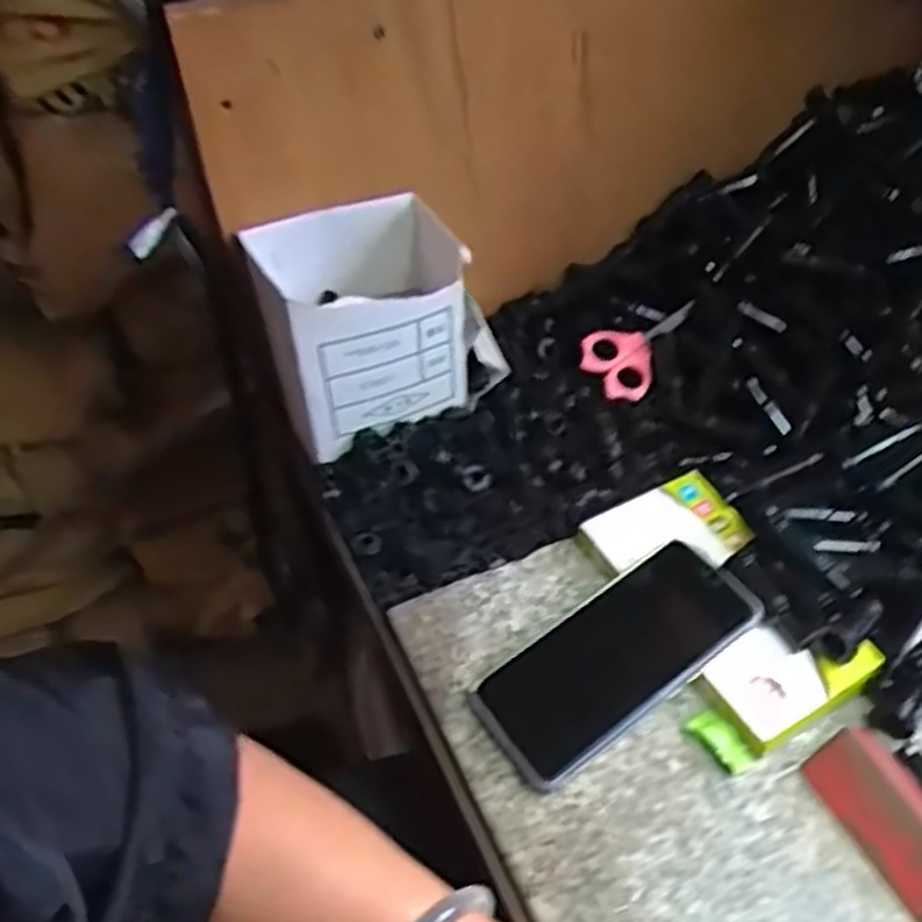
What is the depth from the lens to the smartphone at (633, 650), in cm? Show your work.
Edges: (499, 748), (729, 574)
True size parallel to the image plane ~ 15.9 cm
Apparent size = sqrt((729 - 499)**2 + (748 - 574)**2) = 288 px
Focal length ~ 870 px
Depth = focal length * true size / apparent size = 870 * 15.9 / 288 = 48.0 cm
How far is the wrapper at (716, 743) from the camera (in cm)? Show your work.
Edges: (695, 714), (749, 768)
True size parallel to the image plane ~ 4.1 cm
Apparent size = sqrt((749 - 695)**2 + (768 - 714)**2) = 76 px
Depth = focal length * true size / apparent size = 870 * 4.1 / 76 = 46.9 cm
